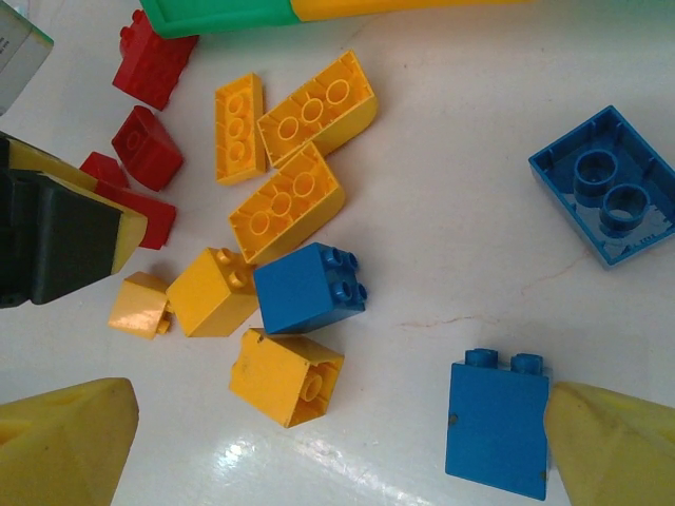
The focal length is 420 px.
From this vantage point, how far off is the blue cube seen at 308,288?
Options: 18 centimetres | 12 centimetres
Answer: 18 centimetres
From this vantage point, how far off is the blue two-stud brick seen at 496,427?
Options: 8 centimetres | 14 centimetres
Answer: 14 centimetres
From this vantage point, how far off is the spot at pixel 634,91?
Options: 16 centimetres | 7 centimetres | 3 centimetres
Answer: 16 centimetres
